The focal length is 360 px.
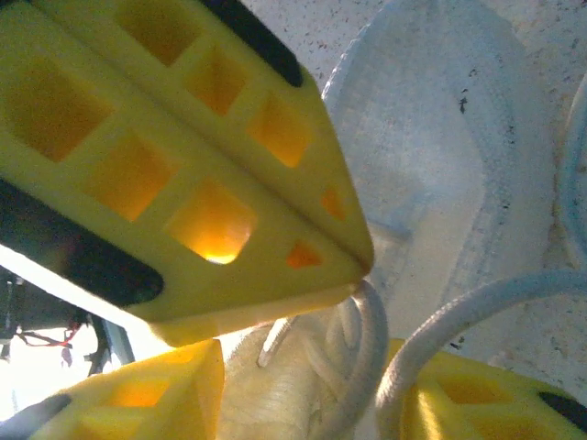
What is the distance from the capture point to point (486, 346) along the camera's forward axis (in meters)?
0.134

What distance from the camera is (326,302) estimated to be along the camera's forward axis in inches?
2.37

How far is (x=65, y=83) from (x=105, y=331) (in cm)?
43.6

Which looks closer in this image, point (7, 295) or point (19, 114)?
point (19, 114)

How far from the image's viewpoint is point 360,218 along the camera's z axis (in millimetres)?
63

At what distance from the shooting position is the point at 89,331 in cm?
43.4

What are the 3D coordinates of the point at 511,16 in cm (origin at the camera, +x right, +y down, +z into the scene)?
(8.5, -8.2, 14.0)

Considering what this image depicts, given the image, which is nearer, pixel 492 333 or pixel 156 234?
pixel 156 234

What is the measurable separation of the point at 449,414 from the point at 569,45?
0.448 feet

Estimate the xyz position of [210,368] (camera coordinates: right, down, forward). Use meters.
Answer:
(-0.019, 0.033, 0.081)

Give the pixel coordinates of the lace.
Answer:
[468, 313]

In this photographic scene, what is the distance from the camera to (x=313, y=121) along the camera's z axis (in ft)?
0.205

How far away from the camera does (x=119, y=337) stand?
37.6 centimetres

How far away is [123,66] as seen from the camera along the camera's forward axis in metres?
0.048

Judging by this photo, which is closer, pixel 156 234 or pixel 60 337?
pixel 156 234

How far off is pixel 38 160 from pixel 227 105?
0.030 m

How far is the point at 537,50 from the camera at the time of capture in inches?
5.21

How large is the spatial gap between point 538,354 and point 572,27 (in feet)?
0.379
